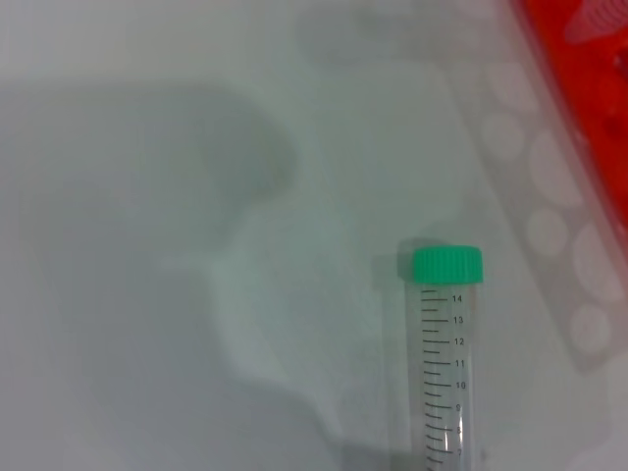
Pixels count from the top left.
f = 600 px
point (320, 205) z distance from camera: 0.17 m
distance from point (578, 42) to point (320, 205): 0.10 m
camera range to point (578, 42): 0.19 m
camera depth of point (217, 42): 0.17 m
